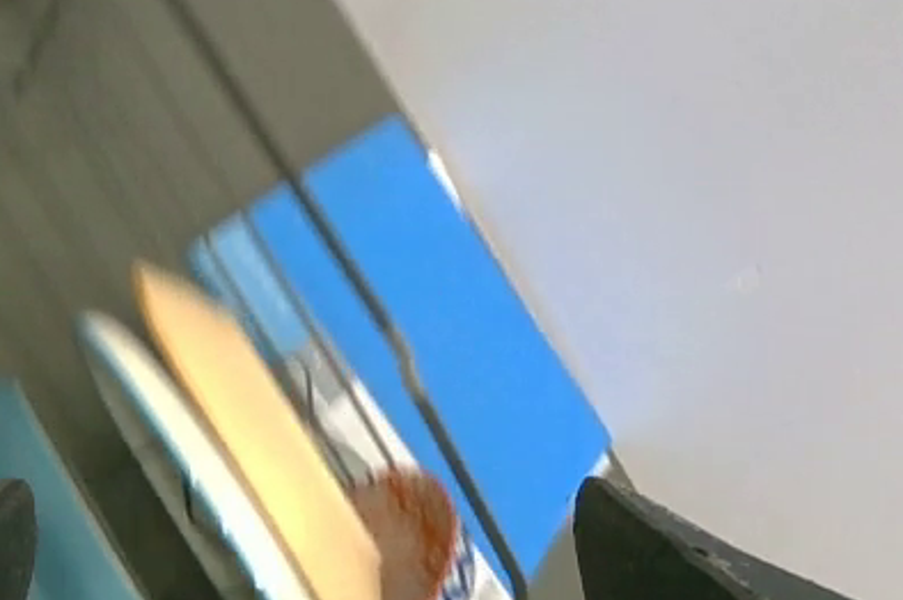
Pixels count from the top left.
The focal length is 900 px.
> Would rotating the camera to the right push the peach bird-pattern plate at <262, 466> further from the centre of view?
Yes.
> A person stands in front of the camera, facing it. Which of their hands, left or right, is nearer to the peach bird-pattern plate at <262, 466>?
Right.
